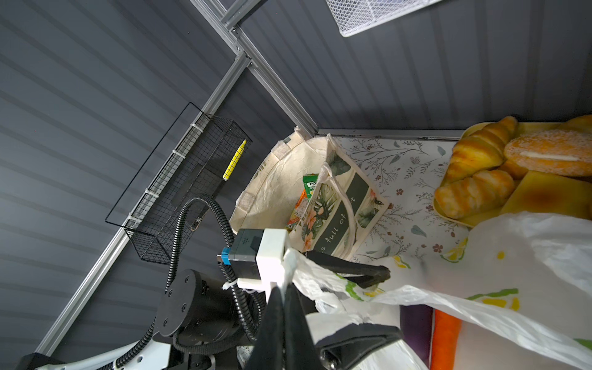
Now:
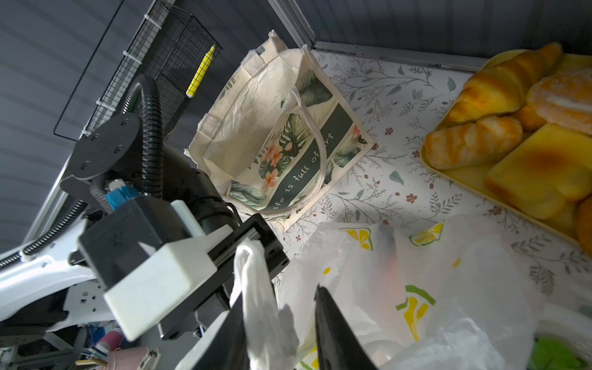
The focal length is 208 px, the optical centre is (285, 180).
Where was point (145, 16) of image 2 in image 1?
[192, 124]
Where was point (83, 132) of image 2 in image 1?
[129, 218]
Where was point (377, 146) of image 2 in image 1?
[392, 205]
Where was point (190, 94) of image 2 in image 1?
[226, 178]
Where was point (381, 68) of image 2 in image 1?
[379, 144]
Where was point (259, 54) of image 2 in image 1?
[286, 142]
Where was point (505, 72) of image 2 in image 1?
[481, 138]
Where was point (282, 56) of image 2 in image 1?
[308, 142]
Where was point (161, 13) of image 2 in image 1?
[204, 121]
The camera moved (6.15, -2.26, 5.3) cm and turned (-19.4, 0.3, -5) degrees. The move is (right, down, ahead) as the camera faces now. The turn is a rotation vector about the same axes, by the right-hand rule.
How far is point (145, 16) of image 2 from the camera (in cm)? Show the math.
Match in image 1: (192, 124)
Lens distortion: small, but non-square pixels can throw off triangulation
Estimated depth ~ 45.6 cm
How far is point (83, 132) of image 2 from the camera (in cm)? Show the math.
Match in image 1: (129, 218)
Lens distortion: small
Corrected for the turn = (129, 218) rotated by (19.4, -0.3, 5) degrees = (127, 133)
Parallax in x = 127 - 83 = 44 px
Pixels from centre = 127 - 285 = -158 px
Depth = (focal length * move right - pixels from centre * move ahead) / parallax = (208 * 6.15 - (-158) * 5.3) / 44 = (1279.2 - (-837.4)) / 44 = 2116.6 / 44 = 48.1 cm
